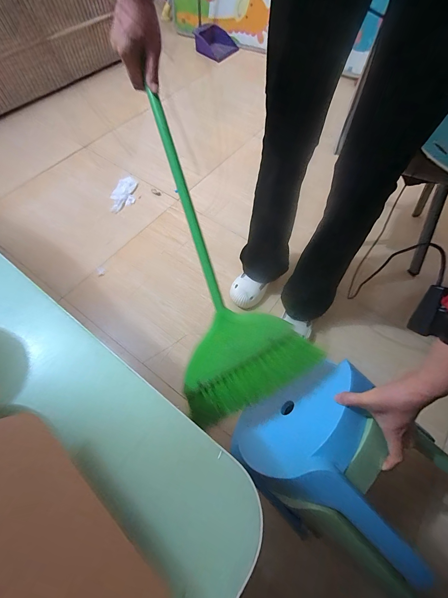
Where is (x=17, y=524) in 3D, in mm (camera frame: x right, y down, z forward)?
(-154, 168, 201)

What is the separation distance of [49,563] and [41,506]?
0.037 meters

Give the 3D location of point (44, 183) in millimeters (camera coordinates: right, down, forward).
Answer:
(-865, -554, 1295)

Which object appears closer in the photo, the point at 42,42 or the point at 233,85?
the point at 42,42

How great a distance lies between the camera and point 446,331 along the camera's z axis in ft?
1.123

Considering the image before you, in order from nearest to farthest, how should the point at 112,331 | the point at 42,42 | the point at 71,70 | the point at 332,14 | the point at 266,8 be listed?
1. the point at 332,14
2. the point at 112,331
3. the point at 42,42
4. the point at 71,70
5. the point at 266,8

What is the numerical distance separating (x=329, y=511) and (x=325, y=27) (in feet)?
2.546

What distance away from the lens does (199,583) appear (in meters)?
0.233

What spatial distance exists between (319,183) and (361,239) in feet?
1.110

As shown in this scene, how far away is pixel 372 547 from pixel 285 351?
0.288 metres

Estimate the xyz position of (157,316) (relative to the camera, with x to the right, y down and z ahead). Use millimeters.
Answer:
(-228, 60, 918)

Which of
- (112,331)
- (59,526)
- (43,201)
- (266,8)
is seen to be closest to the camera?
(59,526)

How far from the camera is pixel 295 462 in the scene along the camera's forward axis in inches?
16.68

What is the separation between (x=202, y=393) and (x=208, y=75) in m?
2.305

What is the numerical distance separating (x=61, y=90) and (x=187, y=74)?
0.875 metres

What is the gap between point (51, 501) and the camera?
0.720 feet

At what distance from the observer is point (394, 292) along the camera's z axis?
103.5 centimetres

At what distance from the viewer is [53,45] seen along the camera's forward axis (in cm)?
147.6

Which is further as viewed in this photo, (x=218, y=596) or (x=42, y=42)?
(x=42, y=42)

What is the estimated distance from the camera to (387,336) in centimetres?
87.1

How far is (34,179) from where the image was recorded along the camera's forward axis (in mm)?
1268

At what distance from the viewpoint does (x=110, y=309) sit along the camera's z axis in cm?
92.2

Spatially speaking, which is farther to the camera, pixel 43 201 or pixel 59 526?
pixel 43 201
